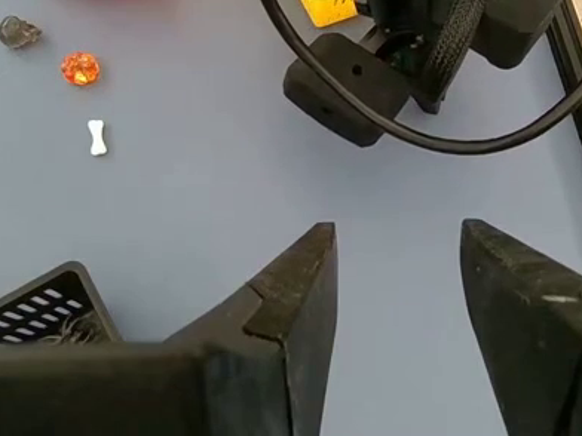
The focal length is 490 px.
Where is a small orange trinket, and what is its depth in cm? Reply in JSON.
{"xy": [79, 64], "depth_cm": 33.6}
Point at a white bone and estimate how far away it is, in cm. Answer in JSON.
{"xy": [95, 125], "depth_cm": 32.8}
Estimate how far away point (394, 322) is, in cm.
31.2
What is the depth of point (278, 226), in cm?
32.4
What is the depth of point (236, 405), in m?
0.044
